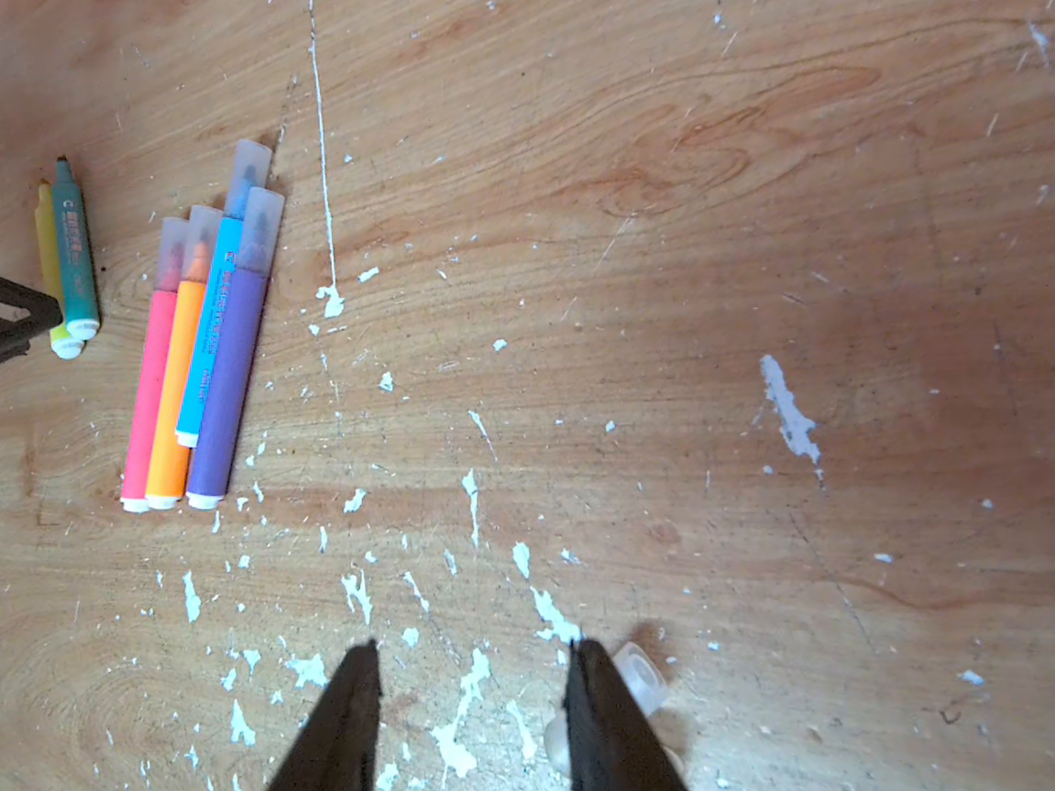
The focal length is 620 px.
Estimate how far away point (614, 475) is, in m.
0.19
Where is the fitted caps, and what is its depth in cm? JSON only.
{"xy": [263, 218], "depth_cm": 28.0}
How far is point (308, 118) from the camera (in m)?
0.29
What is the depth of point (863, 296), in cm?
16.3
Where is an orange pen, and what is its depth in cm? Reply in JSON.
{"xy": [176, 390], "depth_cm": 28.6}
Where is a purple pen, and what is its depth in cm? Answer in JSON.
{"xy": [231, 379], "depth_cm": 27.2}
